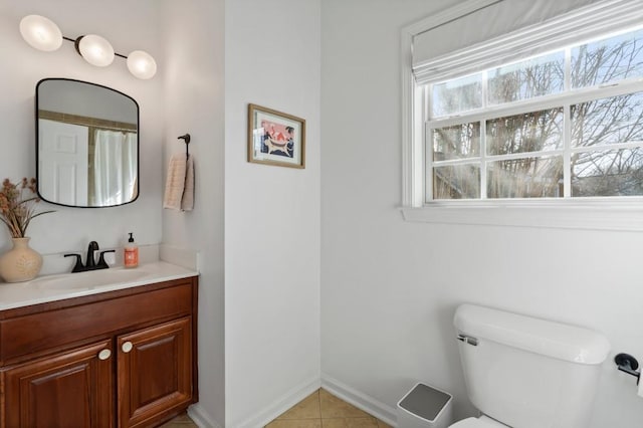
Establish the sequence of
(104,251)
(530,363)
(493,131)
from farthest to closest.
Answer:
(104,251), (493,131), (530,363)

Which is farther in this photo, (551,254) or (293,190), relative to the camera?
(293,190)

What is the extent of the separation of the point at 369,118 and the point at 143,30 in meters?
1.57

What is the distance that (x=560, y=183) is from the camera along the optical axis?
4.12ft

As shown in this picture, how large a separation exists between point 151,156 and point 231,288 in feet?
3.64

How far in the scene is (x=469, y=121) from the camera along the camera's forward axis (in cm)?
147

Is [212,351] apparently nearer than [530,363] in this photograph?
No

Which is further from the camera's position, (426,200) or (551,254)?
(426,200)

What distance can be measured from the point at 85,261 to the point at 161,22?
1574 mm

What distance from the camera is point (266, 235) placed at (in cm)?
168

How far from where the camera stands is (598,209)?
107 cm

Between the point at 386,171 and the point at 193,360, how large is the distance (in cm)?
150

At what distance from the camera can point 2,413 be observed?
1.11 meters

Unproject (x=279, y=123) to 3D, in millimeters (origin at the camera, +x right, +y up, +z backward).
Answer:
(-244, 532, -1741)

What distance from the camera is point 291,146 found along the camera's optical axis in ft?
5.97

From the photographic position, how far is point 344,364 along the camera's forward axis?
1.90 m

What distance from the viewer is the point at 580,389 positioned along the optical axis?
1.00 metres

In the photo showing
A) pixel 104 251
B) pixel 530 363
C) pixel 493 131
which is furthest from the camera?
pixel 104 251

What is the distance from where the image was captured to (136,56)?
1769 mm

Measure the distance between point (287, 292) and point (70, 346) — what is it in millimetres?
1024

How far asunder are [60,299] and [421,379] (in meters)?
1.71

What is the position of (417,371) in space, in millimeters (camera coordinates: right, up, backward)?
(507, -831, -1572)

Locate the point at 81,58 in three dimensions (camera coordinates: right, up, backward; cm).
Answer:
(-137, 89, -170)
